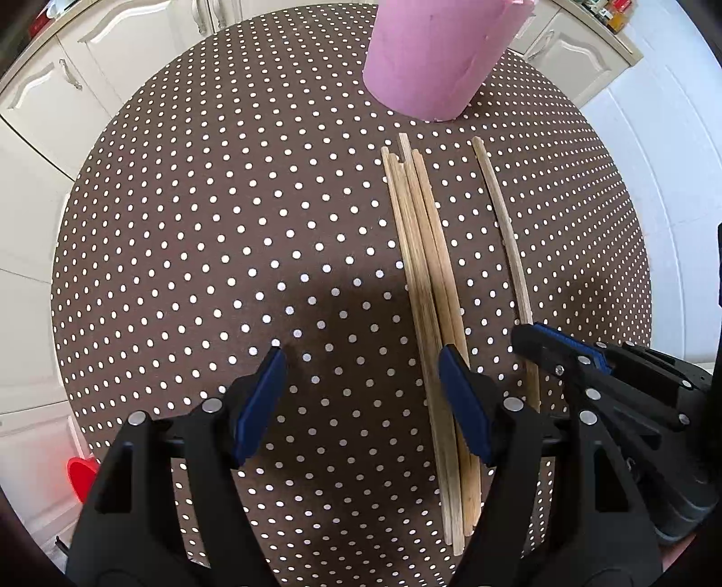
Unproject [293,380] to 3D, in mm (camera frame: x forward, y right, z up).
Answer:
(120, -32, -46)

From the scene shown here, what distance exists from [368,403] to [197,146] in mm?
170

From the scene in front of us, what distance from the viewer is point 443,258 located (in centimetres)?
13.7

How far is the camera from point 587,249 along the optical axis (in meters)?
0.163

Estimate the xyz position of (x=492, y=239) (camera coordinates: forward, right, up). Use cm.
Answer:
(14.8, 7.5, 2.3)

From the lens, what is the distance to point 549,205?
16.2cm

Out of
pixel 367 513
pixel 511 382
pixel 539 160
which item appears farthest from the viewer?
pixel 539 160

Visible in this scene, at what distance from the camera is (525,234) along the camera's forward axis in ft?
0.503

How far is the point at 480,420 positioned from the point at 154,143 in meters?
0.220

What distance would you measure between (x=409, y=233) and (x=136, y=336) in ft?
0.509

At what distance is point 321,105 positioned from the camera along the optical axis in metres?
0.145

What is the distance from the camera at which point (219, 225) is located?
12.5cm

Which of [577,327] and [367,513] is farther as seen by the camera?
[577,327]

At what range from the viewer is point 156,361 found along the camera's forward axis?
0.110 m

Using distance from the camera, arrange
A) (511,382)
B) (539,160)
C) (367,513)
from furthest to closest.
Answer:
(539,160)
(511,382)
(367,513)

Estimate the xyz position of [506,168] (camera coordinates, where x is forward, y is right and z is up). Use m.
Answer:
(0.159, 0.098, 0.075)

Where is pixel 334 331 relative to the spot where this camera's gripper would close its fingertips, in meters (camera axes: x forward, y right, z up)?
(-0.004, -0.013, 0.011)

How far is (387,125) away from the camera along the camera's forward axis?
5.87 inches

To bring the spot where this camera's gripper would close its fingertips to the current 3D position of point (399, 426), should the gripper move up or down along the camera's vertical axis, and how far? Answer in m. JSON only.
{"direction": "down", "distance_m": 0.038}

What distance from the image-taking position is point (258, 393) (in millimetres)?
83

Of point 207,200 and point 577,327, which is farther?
point 577,327

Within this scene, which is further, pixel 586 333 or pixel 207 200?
pixel 586 333

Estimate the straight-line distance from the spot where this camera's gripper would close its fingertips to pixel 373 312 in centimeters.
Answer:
2.0

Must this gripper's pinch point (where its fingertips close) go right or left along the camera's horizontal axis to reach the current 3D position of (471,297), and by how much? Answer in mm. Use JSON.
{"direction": "right", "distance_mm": 58}

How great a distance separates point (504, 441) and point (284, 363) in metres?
0.089

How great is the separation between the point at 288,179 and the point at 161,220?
7.5 centimetres
